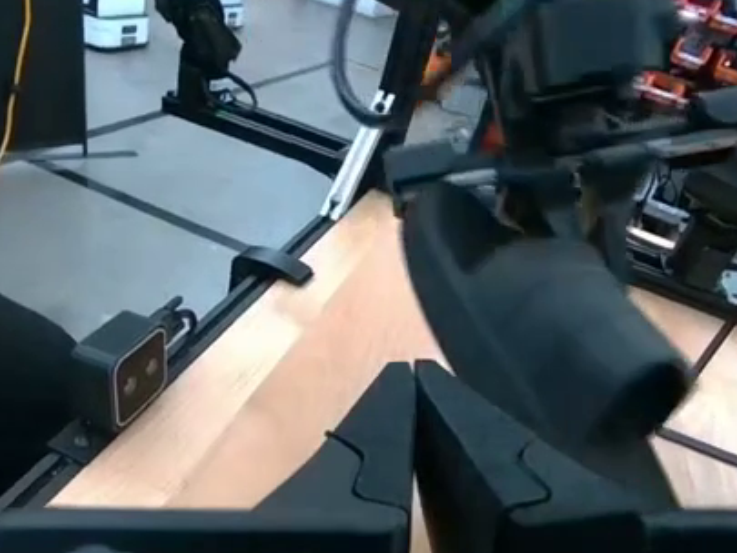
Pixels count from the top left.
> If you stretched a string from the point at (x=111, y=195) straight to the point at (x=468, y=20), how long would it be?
That's roughly 193.2 centimeters.
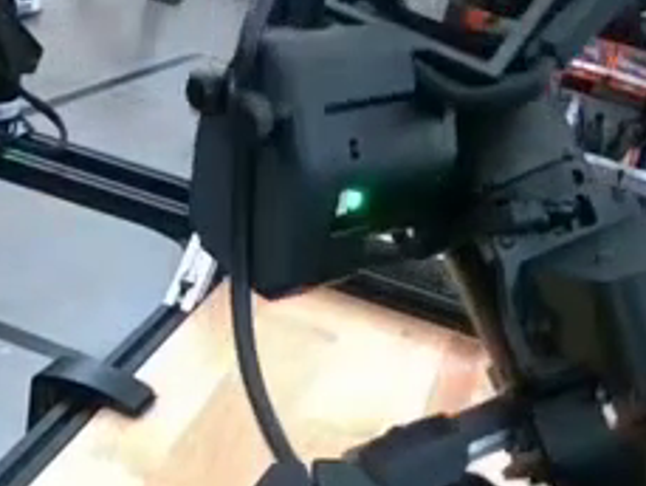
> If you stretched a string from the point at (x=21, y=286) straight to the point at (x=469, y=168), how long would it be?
That's roughly 193.6 centimeters.
